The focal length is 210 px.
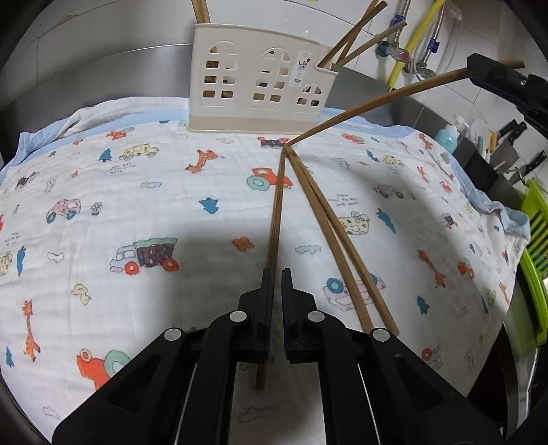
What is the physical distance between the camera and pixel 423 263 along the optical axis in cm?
18.0

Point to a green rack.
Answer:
[538,246]

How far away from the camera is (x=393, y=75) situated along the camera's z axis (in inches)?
14.78

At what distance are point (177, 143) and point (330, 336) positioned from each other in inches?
9.57

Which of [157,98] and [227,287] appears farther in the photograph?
[157,98]

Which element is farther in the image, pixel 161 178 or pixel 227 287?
pixel 161 178

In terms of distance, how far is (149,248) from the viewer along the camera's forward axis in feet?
0.43

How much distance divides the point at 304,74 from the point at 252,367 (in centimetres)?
29.6

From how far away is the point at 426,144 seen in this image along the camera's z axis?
16.86 inches

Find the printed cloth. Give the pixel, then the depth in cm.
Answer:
[137, 192], 15.9 cm

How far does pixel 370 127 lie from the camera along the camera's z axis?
420 mm

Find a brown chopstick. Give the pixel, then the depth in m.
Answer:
(278, 205), 0.185 m

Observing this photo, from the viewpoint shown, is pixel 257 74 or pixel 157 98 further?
pixel 157 98

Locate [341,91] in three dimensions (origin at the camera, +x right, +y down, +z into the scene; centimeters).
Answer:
(13.9, -27.8, 37.5)

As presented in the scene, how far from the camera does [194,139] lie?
0.751ft

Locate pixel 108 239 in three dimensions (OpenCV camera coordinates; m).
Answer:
(-0.128, 0.014, 0.123)

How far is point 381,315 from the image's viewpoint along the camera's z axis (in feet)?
0.43

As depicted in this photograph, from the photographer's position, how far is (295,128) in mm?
285

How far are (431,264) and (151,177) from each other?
302 mm
